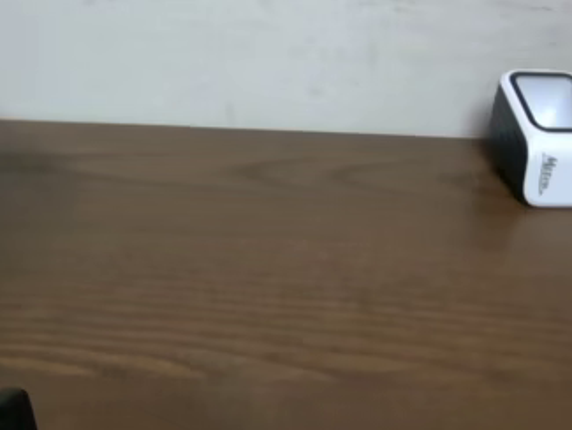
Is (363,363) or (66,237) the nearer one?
(363,363)

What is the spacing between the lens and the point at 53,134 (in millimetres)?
591

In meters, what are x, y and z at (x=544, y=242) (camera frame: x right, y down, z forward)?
(0.208, 0.022, 0.450)

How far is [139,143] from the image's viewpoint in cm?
58.2

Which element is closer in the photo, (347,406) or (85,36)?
(347,406)

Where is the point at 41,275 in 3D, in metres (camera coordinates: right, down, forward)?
(-0.167, 0.042, 0.396)

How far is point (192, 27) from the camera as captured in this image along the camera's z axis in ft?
1.805

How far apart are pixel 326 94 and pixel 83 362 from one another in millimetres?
366

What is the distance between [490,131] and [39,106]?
461mm

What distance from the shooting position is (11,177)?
1.679ft

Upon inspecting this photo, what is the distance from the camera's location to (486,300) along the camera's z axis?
1.270 ft

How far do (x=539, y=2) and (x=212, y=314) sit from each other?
1.418 feet

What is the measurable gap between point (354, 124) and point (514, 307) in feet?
0.940

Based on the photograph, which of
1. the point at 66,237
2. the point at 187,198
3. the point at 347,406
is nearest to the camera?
the point at 347,406

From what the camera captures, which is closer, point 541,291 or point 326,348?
point 326,348

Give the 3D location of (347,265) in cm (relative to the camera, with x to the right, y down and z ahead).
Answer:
(4.5, 3.7, 41.6)

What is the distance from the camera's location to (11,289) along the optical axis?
38.2 centimetres

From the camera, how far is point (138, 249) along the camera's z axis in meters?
0.426

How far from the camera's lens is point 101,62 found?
568 millimetres

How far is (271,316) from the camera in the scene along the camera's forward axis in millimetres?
367

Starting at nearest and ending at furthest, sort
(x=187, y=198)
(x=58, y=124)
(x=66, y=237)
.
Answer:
(x=66, y=237) < (x=187, y=198) < (x=58, y=124)

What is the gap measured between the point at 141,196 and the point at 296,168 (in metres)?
0.147

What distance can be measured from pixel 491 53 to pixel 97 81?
0.396 meters
